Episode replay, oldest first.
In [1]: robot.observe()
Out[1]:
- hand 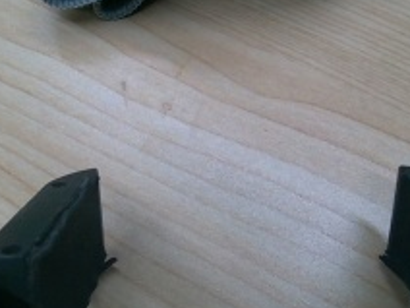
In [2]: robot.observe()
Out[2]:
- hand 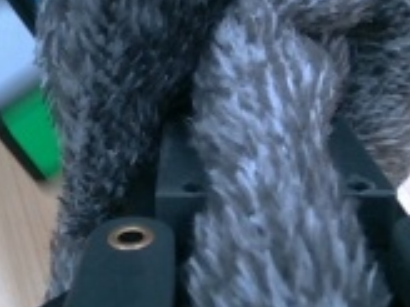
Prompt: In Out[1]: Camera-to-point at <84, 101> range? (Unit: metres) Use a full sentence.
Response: By my estimate, the point at <84, 101> is 0.13 m from the camera.

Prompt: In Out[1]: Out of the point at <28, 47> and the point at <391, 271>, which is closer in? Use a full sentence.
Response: The nearer to the camera, of the point at <28, 47> and the point at <391, 271>, is the point at <391, 271>.

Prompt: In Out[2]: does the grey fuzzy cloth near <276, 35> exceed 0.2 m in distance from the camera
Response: no

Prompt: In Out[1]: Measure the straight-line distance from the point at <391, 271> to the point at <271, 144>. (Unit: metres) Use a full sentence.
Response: The straight-line distance between the point at <391, 271> and the point at <271, 144> is 0.05 m.

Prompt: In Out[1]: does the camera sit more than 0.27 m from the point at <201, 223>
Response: no

